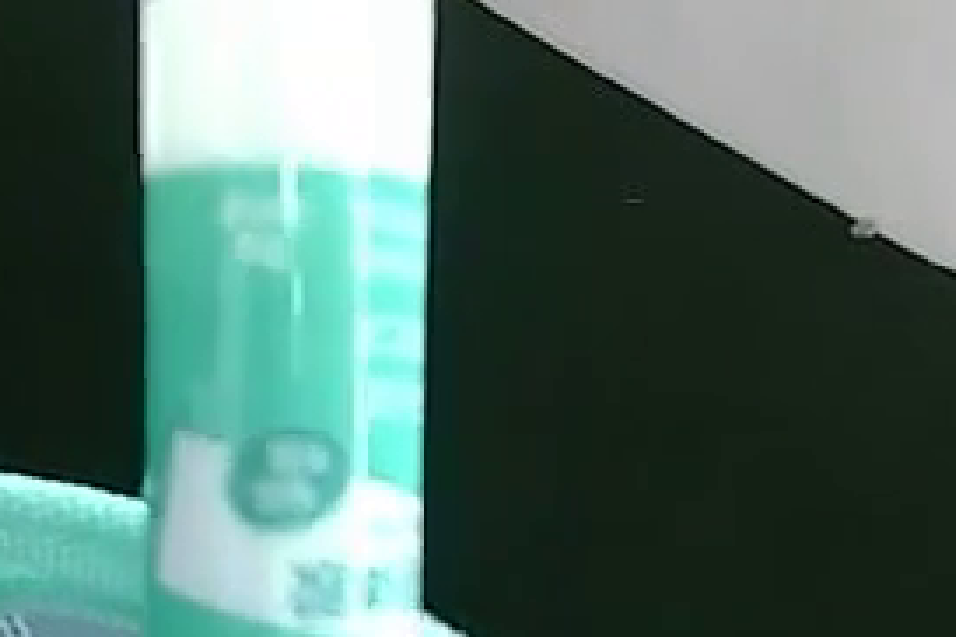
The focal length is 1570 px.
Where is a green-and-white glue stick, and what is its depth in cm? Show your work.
Pixel: (281, 64)
Edge pixels: (150, 568), (420, 569)
Apparent span = √((420 - 150)² + (569 - 568)²) = 270 px
True span ≈ 2.0 cm
Depth = focal length · true span / apparent span = 1570 · 2.0 / 270 = 11.6 cm
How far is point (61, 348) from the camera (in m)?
0.487
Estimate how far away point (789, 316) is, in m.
0.520
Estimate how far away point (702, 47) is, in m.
0.571
